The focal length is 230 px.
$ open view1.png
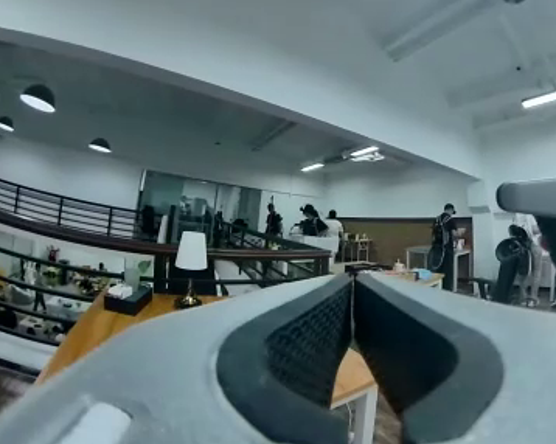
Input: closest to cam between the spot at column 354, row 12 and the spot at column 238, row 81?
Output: Looks like the spot at column 238, row 81.
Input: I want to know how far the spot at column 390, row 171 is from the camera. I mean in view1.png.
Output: Looks like 540 cm.
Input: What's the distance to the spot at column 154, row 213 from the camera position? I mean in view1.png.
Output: 655 cm or so.
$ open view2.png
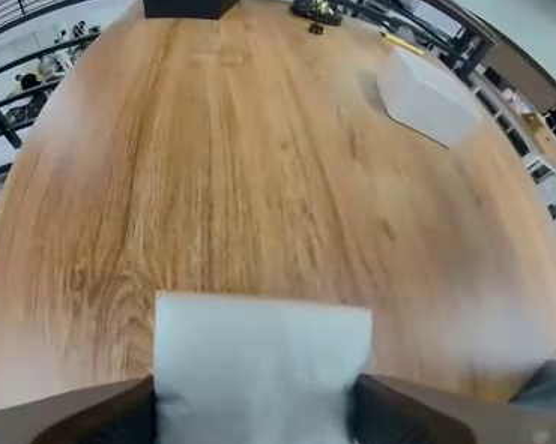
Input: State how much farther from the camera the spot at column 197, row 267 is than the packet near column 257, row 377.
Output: That's about 7 cm.
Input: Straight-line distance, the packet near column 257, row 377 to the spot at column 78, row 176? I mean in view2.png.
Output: 21 cm or so.
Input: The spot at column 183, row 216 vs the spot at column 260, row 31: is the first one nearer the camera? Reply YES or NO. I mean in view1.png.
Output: NO
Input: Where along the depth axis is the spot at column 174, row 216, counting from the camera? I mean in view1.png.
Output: Close to 666 cm.
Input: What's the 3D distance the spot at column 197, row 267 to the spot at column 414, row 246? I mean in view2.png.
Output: ~19 cm
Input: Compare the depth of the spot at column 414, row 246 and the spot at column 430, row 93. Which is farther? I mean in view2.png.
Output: Looks like the spot at column 430, row 93.
